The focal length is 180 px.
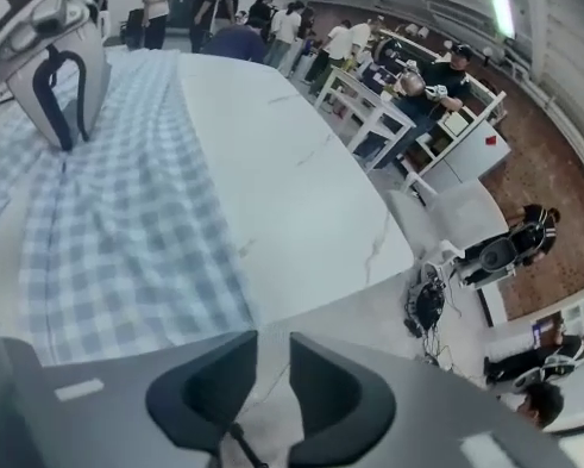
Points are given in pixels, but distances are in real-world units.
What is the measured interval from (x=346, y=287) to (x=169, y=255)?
0.15 metres

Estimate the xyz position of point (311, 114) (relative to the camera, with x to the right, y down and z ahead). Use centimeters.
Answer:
(4.2, -24.5, 33.6)

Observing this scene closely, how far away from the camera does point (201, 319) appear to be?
0.319 feet

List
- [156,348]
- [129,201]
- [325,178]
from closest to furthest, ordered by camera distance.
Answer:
[156,348] < [129,201] < [325,178]

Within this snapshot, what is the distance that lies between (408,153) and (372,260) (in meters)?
3.62

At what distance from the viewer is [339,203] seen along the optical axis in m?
0.21

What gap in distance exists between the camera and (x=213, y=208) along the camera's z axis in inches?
5.58

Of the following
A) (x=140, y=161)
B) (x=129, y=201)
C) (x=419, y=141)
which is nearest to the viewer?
(x=129, y=201)

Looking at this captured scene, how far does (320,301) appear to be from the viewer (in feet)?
0.45

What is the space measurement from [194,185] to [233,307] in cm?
11.2

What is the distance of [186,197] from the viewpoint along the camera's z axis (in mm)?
137

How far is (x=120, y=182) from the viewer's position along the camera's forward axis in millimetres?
115

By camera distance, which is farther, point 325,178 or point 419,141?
point 419,141

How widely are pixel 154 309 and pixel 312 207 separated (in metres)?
0.17

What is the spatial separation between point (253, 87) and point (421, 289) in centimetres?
166.9

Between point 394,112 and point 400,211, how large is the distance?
873 mm

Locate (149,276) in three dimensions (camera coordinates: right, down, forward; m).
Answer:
(-0.094, 0.027, 0.095)

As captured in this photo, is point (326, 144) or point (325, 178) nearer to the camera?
point (325, 178)

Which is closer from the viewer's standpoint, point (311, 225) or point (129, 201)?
point (129, 201)

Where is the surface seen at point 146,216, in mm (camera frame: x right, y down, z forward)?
(-112, -15, 114)

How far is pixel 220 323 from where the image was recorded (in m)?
0.10

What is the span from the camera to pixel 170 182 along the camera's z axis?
0.14 m

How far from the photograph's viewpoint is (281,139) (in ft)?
0.78
